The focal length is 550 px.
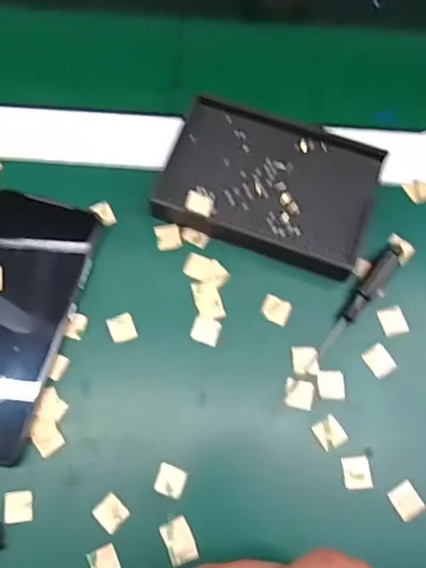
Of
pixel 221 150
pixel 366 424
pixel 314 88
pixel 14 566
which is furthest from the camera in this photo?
pixel 314 88

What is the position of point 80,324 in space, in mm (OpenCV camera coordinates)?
(-84, 25, 344)

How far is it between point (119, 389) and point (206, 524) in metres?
0.091

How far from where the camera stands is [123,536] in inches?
12.26

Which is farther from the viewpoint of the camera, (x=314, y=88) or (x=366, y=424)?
(x=314, y=88)

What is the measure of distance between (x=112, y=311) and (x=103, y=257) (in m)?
0.036

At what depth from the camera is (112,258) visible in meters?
0.357

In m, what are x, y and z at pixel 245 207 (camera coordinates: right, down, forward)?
(0.020, -0.050, 0.361)

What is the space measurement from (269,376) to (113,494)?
11.5cm

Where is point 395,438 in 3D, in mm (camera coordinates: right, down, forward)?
(107, 91, 338)

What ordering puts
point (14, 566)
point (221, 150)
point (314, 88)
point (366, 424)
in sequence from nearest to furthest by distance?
point (14, 566), point (366, 424), point (221, 150), point (314, 88)

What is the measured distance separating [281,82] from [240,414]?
591 millimetres

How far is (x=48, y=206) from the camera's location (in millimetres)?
359

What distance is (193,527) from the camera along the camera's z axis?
1.032ft

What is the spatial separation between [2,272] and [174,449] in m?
0.152

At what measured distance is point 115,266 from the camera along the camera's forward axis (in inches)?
13.98

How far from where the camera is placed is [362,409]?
0.340 m

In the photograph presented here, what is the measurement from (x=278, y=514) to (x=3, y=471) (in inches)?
6.32

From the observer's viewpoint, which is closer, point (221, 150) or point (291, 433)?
point (291, 433)

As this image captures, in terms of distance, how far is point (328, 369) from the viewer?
0.345 m

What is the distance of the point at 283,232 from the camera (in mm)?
358

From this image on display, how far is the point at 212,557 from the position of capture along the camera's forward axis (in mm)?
311

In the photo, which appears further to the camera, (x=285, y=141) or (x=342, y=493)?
(x=285, y=141)
